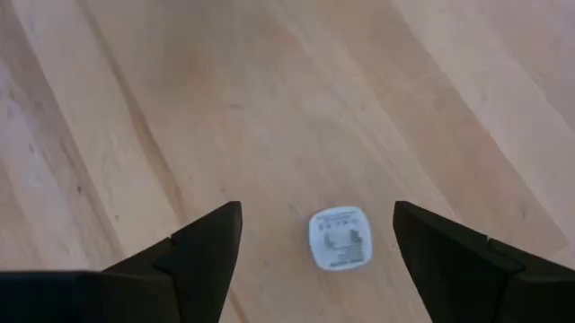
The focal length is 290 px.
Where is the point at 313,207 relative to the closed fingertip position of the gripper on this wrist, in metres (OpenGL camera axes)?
(0.004, -0.009, -0.069)

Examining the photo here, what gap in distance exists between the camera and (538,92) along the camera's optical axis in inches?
7.43

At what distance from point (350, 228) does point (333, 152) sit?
56mm

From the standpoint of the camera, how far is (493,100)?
0.618 feet

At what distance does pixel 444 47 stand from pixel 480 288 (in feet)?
0.59

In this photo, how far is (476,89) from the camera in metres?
0.19

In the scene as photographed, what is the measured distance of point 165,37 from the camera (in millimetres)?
202

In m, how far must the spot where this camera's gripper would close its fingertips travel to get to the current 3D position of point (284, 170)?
0.08

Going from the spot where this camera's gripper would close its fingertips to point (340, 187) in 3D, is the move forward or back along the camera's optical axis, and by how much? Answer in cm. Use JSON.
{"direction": "forward", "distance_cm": 7.1}

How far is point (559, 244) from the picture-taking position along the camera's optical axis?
17.1 centimetres

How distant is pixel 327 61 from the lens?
196 mm

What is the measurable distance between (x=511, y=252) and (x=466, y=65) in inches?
6.59

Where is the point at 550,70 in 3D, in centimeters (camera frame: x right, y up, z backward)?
(17.3, 6.1, -19.1)

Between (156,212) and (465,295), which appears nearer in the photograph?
(465,295)

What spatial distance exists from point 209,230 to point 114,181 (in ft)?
0.45

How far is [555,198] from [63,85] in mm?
326

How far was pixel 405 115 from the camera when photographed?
188mm

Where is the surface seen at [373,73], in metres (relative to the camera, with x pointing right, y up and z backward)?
(0.056, 0.060, -0.194)

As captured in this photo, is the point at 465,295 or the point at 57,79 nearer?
the point at 465,295

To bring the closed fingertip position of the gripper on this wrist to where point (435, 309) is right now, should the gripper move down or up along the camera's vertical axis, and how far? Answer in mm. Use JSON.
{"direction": "down", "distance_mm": 23}

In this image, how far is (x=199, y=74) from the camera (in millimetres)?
196

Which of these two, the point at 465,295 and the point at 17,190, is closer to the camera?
the point at 465,295

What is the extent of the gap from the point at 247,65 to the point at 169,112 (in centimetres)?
6.1

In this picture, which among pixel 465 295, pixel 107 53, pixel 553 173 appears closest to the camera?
pixel 465 295

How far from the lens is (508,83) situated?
19.0 centimetres

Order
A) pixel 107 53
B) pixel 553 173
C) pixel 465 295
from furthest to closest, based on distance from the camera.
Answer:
pixel 107 53 → pixel 553 173 → pixel 465 295

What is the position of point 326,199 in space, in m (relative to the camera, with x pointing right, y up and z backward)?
(0.023, -0.023, -0.179)
